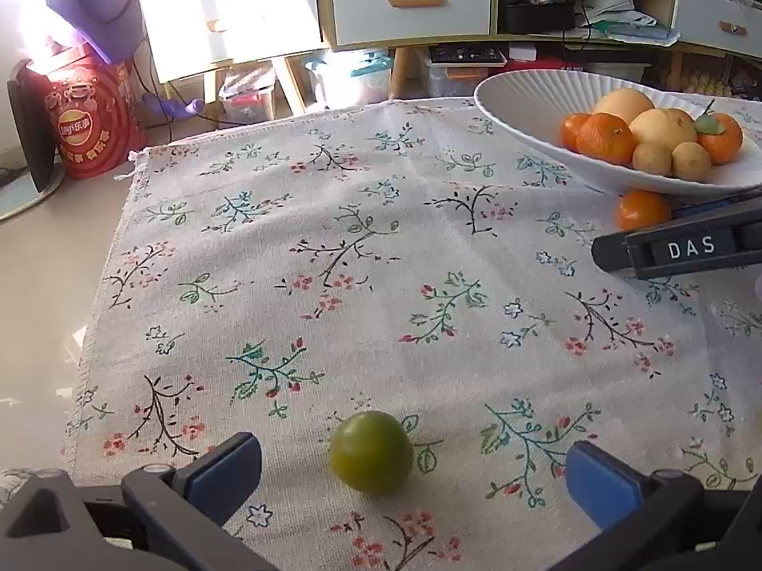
After swapping the green fruit at (369, 443) with the orange fruit at (603, 137), is the orange fruit at (603, 137) on the right or left side of the green fruit at (369, 443), as seen by the camera?
Left.

If the green fruit at (369, 443) got shoved toward the orange fruit at (603, 137), would it move to the right from the camera's view?
Yes.

